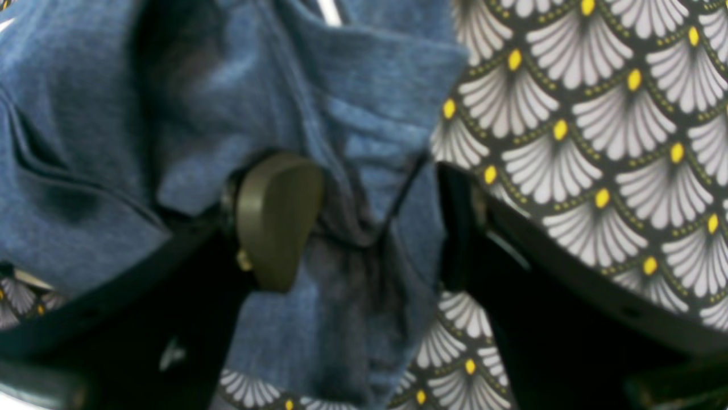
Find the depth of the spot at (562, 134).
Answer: 10.9cm.
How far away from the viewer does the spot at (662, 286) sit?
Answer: 11.2cm.
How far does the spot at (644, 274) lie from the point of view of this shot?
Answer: 11.3cm.
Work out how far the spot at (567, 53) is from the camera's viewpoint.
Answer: 10.4cm.
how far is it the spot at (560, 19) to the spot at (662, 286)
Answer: 10.2cm.
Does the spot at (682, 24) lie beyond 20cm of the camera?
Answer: No.
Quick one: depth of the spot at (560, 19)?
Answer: 10.3cm.
